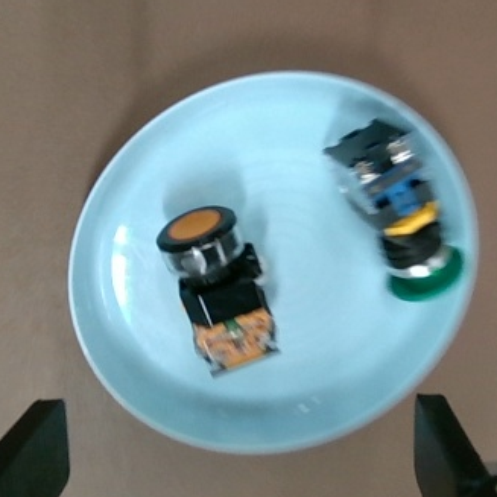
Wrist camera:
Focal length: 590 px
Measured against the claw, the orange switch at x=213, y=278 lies left.
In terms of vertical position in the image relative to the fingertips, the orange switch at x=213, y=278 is further up.
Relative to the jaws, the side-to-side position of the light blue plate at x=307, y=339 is 23 mm right.
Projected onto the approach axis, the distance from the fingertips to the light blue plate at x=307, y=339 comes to 133 mm.
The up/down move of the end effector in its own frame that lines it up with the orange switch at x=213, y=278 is 17 mm up.
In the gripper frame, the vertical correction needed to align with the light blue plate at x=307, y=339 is 27 mm down.
